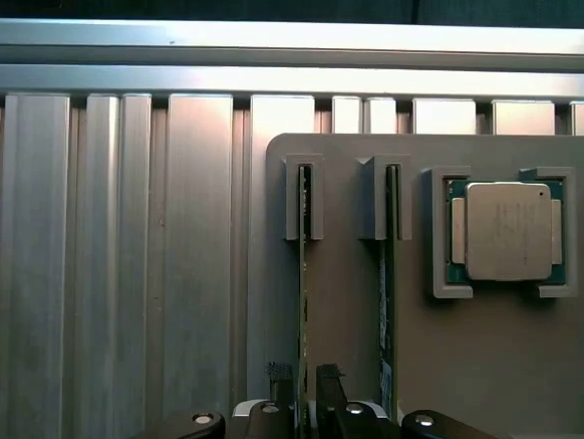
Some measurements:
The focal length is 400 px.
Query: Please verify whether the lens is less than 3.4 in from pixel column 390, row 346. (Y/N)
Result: N
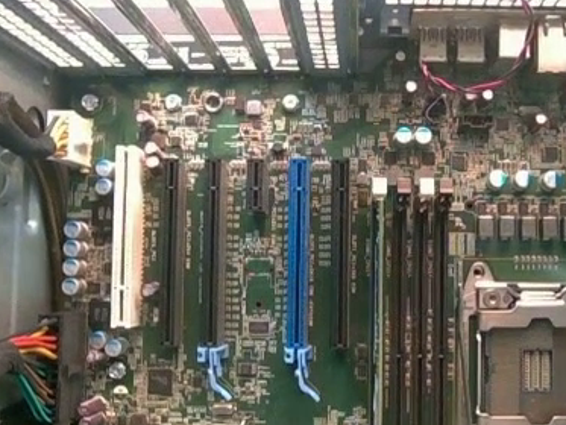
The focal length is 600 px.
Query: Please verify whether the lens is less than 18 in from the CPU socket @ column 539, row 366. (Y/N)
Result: Y
